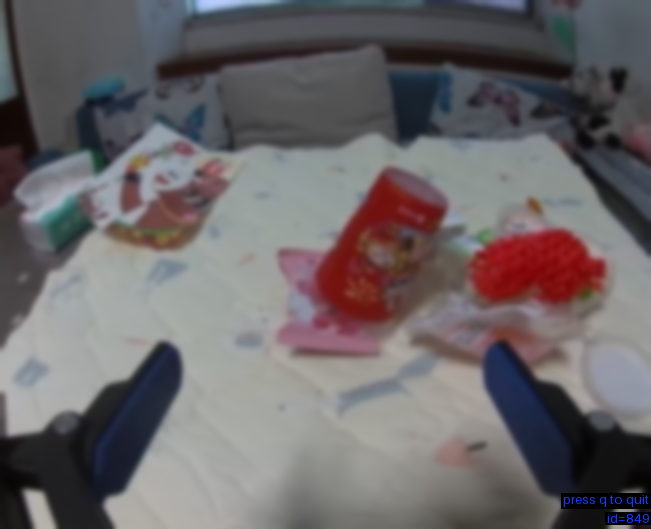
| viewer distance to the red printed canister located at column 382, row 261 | 0.262 meters. |
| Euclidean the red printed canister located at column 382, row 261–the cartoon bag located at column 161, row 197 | 0.373 meters. |
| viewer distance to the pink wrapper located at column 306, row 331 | 0.282 meters. |
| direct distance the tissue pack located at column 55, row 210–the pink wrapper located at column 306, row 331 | 0.428 meters. |
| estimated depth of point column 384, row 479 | 0.209 meters. |
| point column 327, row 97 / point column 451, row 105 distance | 0.442 meters. |
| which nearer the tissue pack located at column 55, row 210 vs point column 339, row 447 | Point column 339, row 447. |
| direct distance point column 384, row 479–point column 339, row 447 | 0.039 meters. |
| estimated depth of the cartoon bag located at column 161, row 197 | 0.494 meters. |
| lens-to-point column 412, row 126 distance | 1.286 meters. |
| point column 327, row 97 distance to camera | 1.163 meters. |
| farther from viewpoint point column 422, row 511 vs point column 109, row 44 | Point column 109, row 44. |
